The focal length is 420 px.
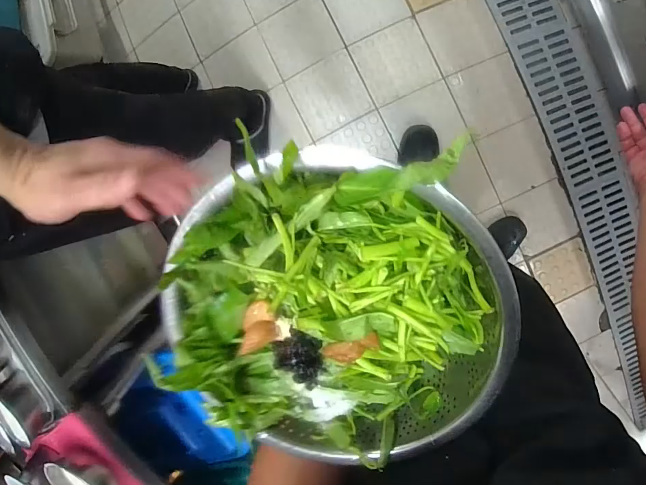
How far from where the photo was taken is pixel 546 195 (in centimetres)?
110.8

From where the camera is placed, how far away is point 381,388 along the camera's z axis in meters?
0.241

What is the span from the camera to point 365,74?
111.3 cm

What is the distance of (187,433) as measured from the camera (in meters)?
0.864

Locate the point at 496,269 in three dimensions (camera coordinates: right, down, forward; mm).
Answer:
(97, 15, 222)

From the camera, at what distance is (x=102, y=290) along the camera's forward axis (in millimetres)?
867

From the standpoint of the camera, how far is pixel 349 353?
22.8cm

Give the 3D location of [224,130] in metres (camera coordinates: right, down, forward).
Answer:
(-0.256, -0.270, 1.005)

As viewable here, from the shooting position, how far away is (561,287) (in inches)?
46.48

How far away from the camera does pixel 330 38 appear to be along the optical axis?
1085mm

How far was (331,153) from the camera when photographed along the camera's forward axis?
1.195 meters

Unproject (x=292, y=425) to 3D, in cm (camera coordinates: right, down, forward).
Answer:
(-3.1, 14.3, 31.6)
